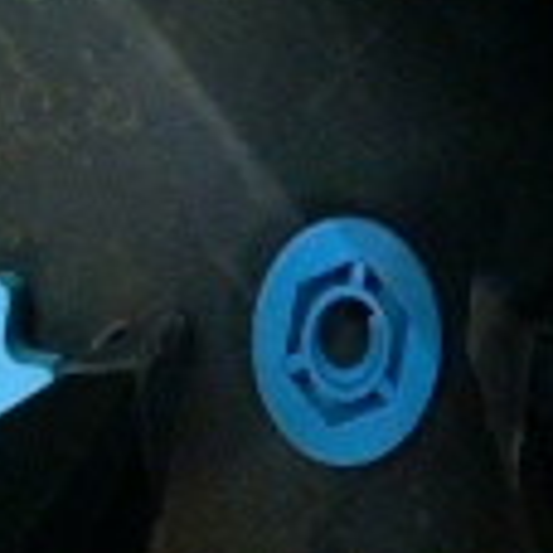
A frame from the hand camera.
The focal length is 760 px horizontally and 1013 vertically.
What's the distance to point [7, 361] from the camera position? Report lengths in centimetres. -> 14.7 cm
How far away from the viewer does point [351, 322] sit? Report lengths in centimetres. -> 15.1 cm
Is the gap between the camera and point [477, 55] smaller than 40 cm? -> yes
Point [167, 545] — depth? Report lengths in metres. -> 0.158 m
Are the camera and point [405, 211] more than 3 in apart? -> yes
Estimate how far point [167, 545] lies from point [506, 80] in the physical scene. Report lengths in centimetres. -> 9.8 cm
